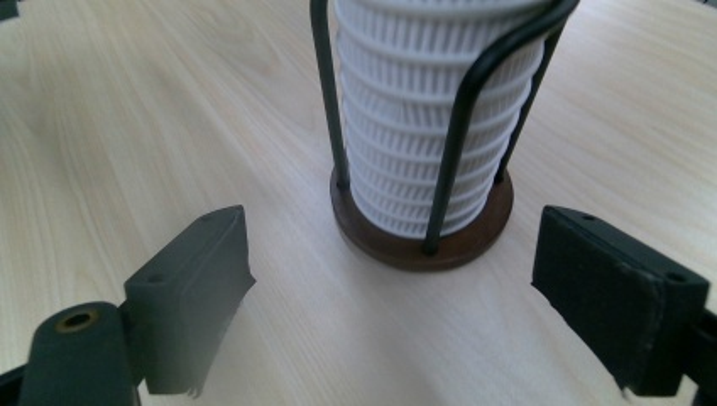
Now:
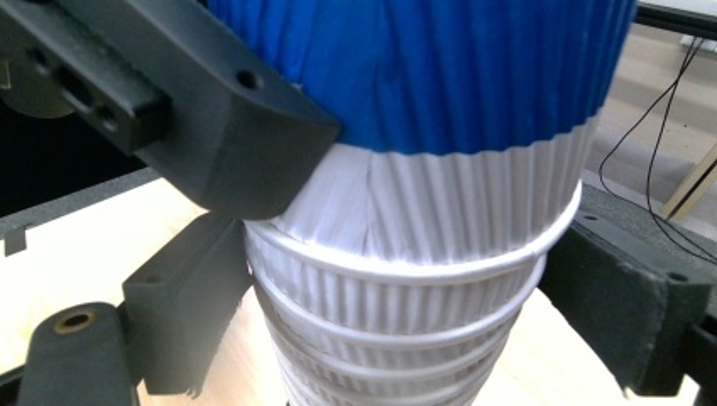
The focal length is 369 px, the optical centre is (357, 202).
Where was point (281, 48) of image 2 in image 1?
moved
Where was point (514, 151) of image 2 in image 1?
out of view
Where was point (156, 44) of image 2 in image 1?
out of view
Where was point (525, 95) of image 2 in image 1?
out of view
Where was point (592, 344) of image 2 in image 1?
on the gripper
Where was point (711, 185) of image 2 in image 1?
out of view
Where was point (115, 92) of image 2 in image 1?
out of view
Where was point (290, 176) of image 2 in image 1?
out of view
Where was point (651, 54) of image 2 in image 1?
out of view
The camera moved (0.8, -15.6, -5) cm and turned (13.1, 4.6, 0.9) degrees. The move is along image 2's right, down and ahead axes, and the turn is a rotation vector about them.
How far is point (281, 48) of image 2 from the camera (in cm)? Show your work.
In image 1: it moved, so can't triangulate
Estimated depth ≈ 4.5 cm
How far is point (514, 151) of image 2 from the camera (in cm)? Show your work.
In image 1: out of view, so can't triangulate
Estimated depth ≈ 4.5 cm
